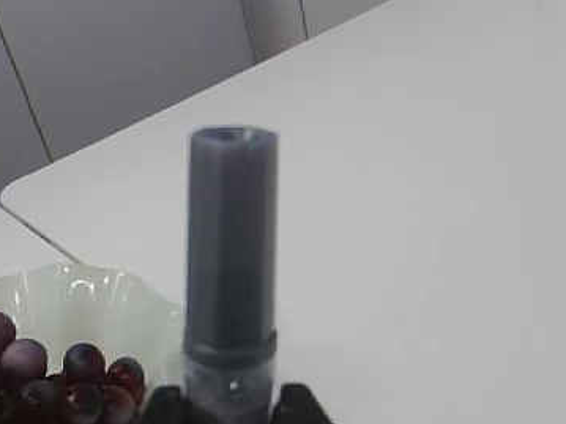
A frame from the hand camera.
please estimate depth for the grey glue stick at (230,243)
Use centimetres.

Approx. 10 centimetres

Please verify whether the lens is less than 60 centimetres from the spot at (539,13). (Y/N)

N

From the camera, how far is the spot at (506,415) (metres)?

Approx. 0.37 metres

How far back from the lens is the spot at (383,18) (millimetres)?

Approx. 941 millimetres

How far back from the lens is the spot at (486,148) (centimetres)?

Approx. 61 centimetres

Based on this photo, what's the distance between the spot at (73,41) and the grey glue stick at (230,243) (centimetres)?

Approx. 108 centimetres

